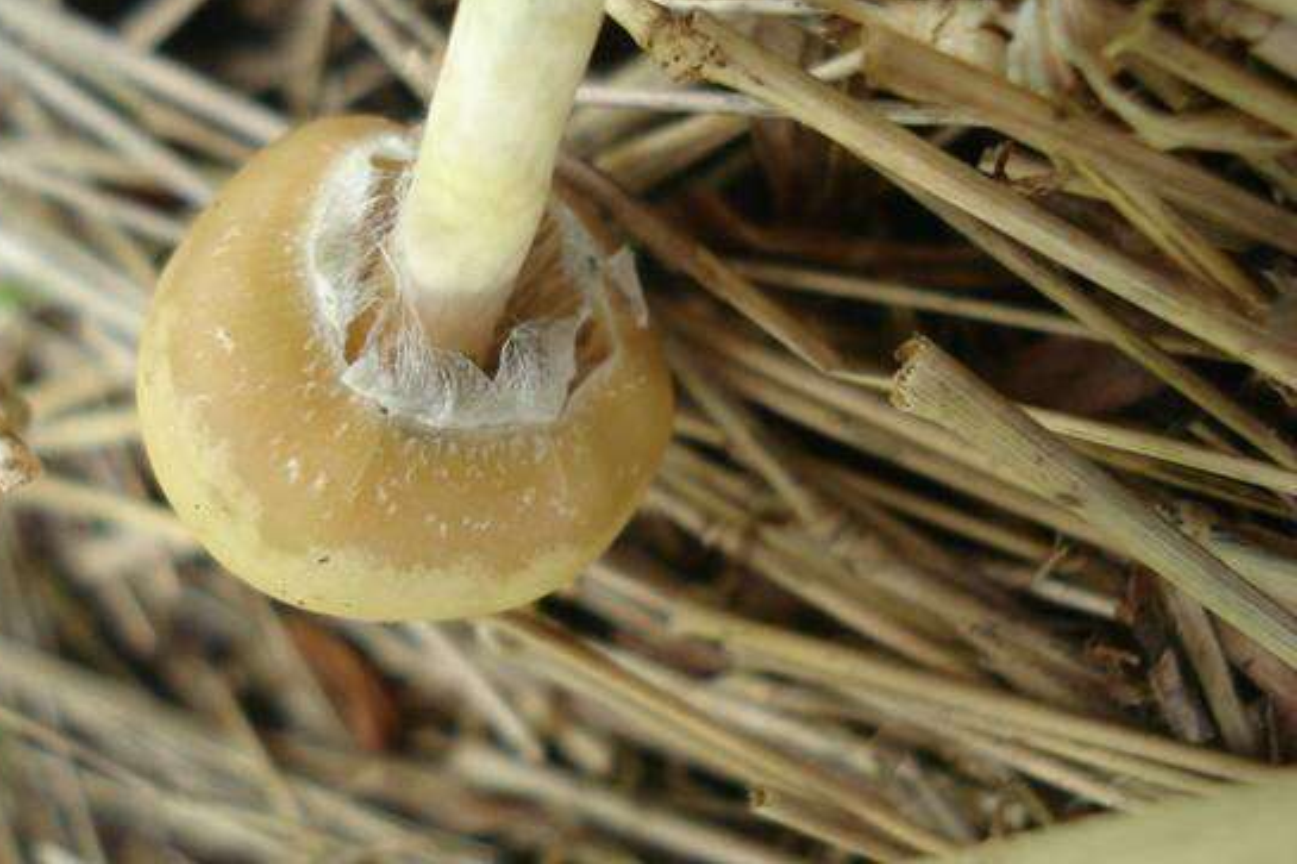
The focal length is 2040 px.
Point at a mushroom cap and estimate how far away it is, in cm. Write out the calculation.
Location: (353, 455)
Edge pixels: (153, 312), (600, 551)
Size in the image = √((600 − 153)² + (551 − 312)²) = 507 px
True size ≈ 2.9 cm
Distance from the camera = focal length × true size ÷ size in the image = 2040 × 2.9 ÷ 507 = 11.7 cm
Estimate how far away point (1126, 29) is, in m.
0.10
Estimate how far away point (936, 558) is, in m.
0.14
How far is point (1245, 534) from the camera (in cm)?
11.8
